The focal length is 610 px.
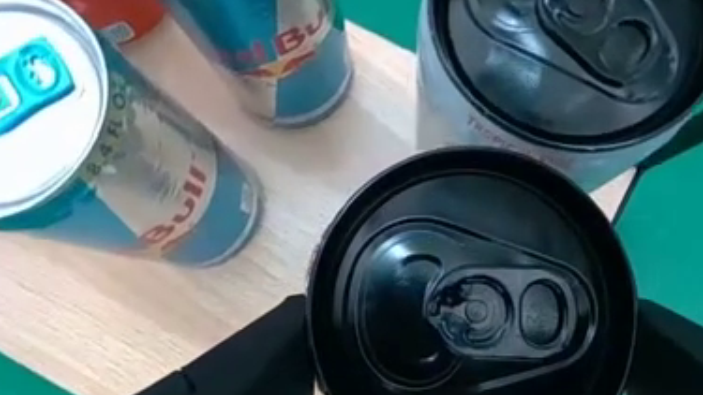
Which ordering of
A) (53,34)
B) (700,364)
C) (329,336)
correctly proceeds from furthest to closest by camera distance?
(53,34) → (329,336) → (700,364)

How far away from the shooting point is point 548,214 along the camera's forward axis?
9.6 centimetres

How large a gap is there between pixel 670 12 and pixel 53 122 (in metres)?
0.125

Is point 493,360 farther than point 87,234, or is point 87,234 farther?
point 87,234

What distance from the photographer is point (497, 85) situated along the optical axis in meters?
0.108

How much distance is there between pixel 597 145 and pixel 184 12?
0.121 meters

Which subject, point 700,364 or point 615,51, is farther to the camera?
point 615,51

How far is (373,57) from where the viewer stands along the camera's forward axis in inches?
10.58

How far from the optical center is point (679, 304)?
277 millimetres

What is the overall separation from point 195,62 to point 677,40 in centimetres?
21.5

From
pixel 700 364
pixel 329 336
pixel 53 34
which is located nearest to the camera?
pixel 700 364

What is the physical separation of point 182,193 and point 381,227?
0.317ft

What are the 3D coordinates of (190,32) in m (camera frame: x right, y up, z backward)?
(-0.048, 0.050, -0.193)

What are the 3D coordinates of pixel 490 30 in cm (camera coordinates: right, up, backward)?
(2.5, 3.0, -10.8)

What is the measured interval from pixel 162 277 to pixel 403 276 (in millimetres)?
188

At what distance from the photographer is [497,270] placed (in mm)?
92

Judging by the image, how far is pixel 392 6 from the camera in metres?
0.320

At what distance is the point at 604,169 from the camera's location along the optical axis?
0.114m

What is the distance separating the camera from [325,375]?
9.3cm

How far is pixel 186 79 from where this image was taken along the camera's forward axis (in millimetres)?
275

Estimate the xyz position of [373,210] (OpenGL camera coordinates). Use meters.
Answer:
(0.004, -0.002, -0.098)

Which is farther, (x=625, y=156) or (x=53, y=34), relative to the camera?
(x=53, y=34)

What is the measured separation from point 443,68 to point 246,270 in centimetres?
16.7
